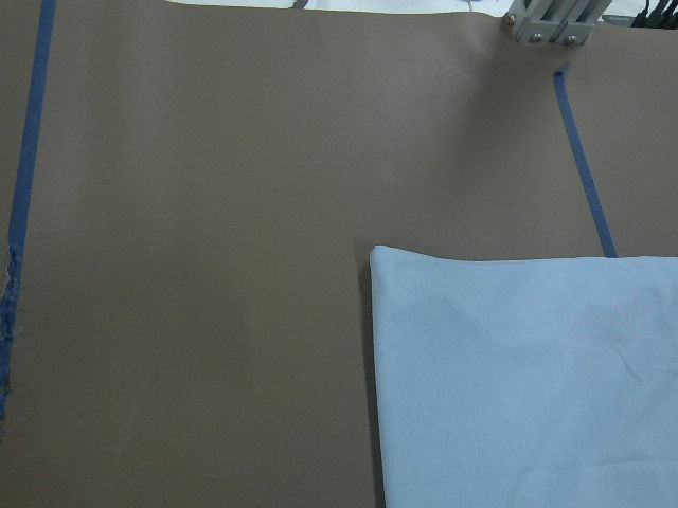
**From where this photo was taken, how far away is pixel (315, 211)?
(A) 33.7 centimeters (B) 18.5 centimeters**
(A)

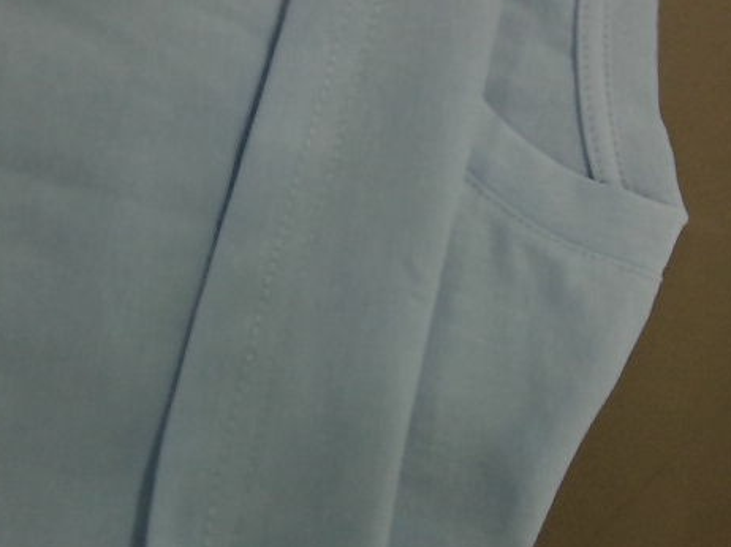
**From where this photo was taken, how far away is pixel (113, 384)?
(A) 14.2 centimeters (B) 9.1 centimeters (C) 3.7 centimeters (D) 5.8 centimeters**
(A)

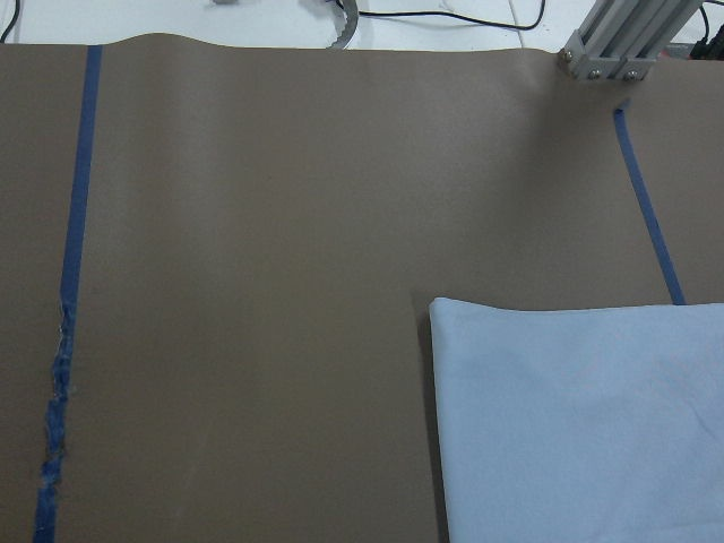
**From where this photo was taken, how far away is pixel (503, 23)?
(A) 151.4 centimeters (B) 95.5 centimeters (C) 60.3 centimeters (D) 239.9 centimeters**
(C)

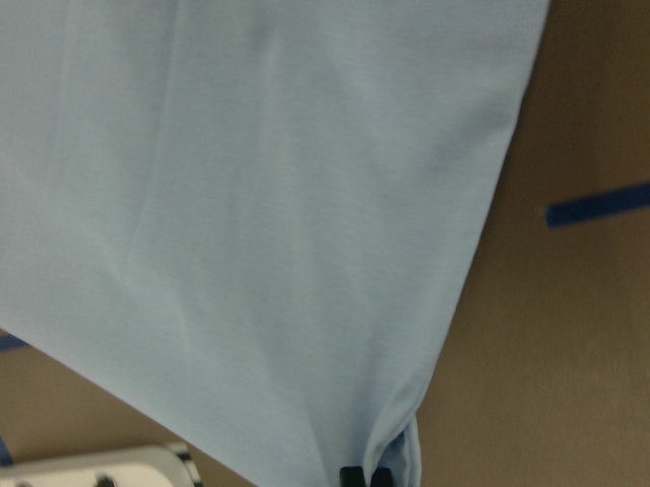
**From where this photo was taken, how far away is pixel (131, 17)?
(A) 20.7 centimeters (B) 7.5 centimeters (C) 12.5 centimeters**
(A)

